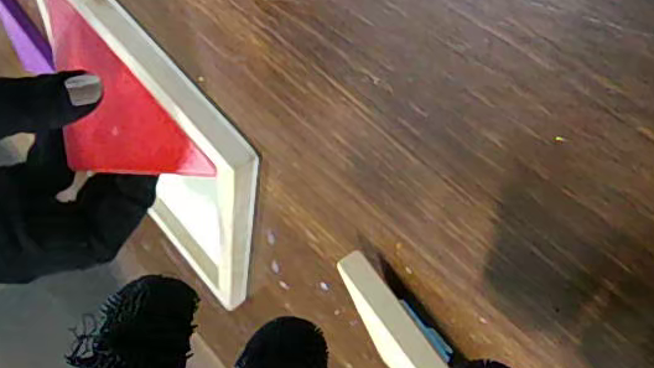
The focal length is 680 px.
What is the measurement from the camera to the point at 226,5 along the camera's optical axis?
20.9 centimetres

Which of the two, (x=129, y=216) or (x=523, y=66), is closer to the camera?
(x=523, y=66)

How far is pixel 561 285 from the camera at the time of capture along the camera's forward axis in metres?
0.162

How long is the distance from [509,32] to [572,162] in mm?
28

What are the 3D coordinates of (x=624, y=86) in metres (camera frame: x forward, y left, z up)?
(0.122, -0.048, 0.016)

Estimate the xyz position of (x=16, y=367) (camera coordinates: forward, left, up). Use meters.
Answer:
(0.606, 0.297, -0.176)

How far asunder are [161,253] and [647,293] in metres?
0.439

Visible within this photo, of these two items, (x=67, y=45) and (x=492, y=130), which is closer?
(x=492, y=130)

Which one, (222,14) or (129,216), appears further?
(129,216)

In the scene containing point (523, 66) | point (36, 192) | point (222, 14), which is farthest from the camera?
point (36, 192)

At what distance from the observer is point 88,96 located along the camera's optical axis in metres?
0.267

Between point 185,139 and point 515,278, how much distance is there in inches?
5.86

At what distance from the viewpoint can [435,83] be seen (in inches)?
6.15

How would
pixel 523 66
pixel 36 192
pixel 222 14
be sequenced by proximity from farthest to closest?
pixel 36 192 → pixel 222 14 → pixel 523 66

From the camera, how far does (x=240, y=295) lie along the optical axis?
0.370 m

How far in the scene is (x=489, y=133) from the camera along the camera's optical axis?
0.152 meters

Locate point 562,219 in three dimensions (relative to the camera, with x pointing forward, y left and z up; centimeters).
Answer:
(15.0, -4.7, -0.7)

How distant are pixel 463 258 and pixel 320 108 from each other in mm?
57

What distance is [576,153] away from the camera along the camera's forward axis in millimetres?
137

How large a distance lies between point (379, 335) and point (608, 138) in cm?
11.6

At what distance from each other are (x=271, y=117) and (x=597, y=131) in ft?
0.384

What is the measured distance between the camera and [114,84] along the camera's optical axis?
28.6cm

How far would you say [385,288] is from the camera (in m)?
0.219
